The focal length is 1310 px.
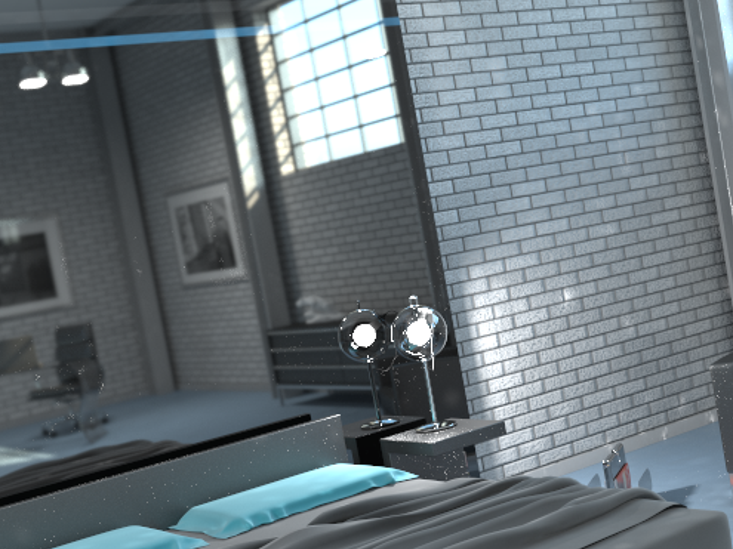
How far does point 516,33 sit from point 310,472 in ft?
8.61

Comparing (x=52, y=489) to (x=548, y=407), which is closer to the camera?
(x=52, y=489)

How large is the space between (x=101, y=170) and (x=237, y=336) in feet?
2.90

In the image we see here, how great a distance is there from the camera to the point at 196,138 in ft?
18.2

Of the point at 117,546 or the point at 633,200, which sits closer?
the point at 117,546

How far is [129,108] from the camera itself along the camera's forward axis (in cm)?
538

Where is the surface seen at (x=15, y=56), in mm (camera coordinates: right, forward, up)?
(-1337, 5152, 831)

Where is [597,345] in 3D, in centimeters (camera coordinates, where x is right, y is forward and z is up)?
(122, 687, -38)

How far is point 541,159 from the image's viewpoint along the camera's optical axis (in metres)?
6.73

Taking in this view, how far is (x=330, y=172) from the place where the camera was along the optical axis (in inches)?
231

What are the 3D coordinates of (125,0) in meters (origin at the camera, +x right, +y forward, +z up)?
(-0.97, 5.41, 1.10)

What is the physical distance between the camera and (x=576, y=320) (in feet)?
22.3

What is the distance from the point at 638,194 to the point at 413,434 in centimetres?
217

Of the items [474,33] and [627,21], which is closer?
[474,33]

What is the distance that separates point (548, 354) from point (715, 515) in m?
2.89

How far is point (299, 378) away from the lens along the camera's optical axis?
573cm

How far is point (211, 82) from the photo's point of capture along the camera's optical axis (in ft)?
18.3

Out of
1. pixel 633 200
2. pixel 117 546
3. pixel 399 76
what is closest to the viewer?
pixel 117 546

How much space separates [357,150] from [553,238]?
4.36 ft

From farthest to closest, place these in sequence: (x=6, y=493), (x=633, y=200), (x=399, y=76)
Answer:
(x=633, y=200) > (x=399, y=76) > (x=6, y=493)

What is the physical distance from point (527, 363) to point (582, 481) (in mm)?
654

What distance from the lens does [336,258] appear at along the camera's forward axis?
19.2 feet

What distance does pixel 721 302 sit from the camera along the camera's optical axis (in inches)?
291
